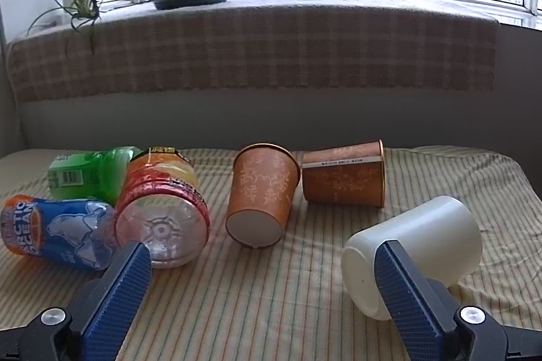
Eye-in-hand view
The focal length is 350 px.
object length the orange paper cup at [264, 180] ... 104 mm
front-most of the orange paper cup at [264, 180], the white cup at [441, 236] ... the white cup
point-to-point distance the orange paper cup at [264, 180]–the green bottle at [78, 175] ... 218 mm
